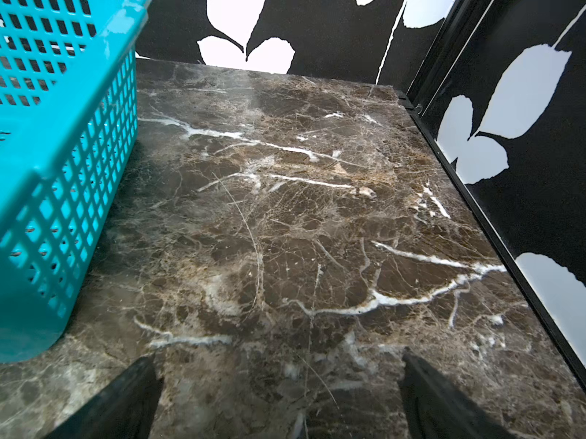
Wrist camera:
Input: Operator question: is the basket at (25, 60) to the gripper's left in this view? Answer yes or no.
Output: Yes
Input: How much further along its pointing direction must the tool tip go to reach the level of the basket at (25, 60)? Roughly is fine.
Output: 17 centimeters
